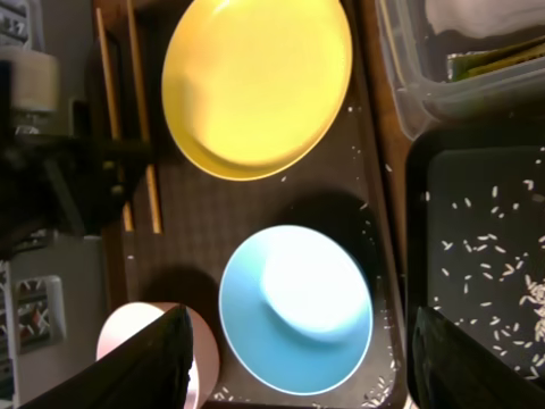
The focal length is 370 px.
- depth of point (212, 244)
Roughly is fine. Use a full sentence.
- Looking through the camera, point (212, 244) is about 14 inches away.
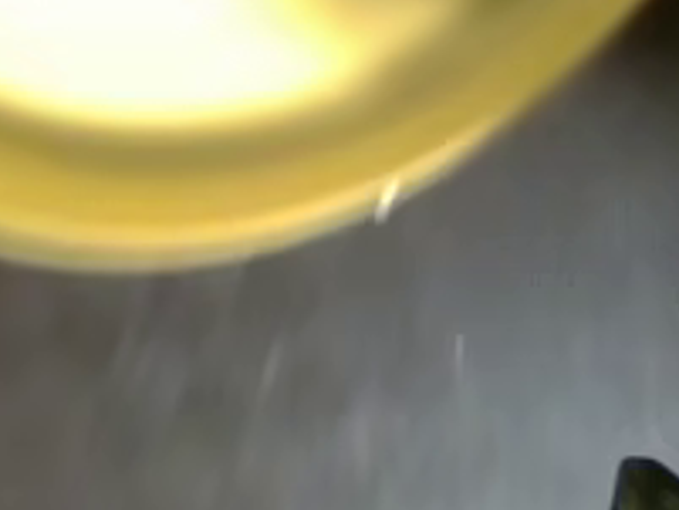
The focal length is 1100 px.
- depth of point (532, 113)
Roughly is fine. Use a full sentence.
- Looking through the camera, point (532, 113) is about 6 inches away.
